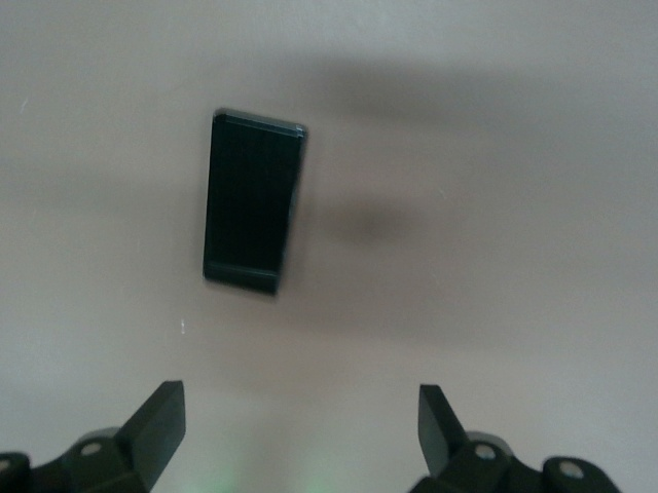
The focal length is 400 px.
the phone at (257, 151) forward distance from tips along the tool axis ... 153mm
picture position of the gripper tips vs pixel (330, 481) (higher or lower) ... higher
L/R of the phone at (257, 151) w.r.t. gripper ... left
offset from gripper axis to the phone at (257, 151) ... left by 44mm and up by 116mm
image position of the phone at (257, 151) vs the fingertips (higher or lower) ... higher
